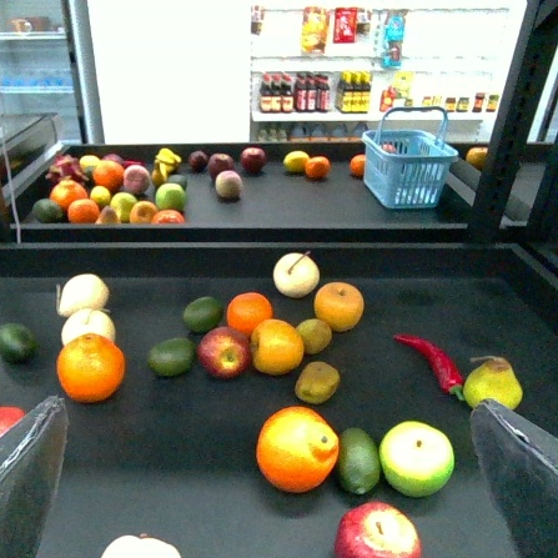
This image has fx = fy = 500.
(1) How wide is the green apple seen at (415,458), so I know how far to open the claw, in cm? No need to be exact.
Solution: 8
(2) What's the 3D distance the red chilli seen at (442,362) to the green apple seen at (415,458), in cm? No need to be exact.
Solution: 24
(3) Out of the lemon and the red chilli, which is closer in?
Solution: red chilli
